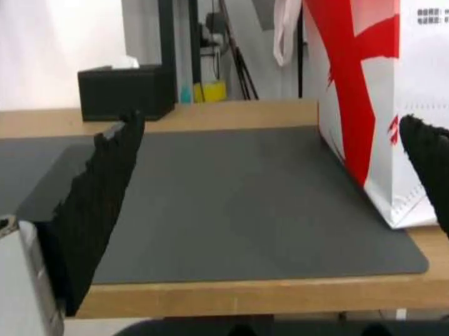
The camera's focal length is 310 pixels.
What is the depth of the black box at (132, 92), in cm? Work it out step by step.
Actual size ~ 22.0 cm
Endpoints: (80, 95), (173, 91)
Apparent size = sqrt((173 - 80)**2 + (95 - 91)**2) = 93 px
Depth = focal length * actual size / apparent size = 310 * 22.0 / 93 = 73.3 cm
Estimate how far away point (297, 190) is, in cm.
39.3
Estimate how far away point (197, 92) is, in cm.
109.8
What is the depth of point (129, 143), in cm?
10.9
